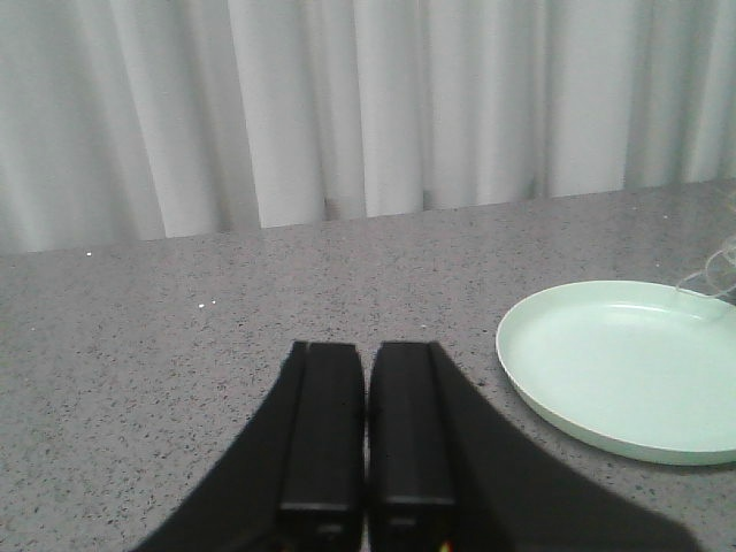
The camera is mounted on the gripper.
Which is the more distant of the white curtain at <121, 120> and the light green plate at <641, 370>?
white curtain

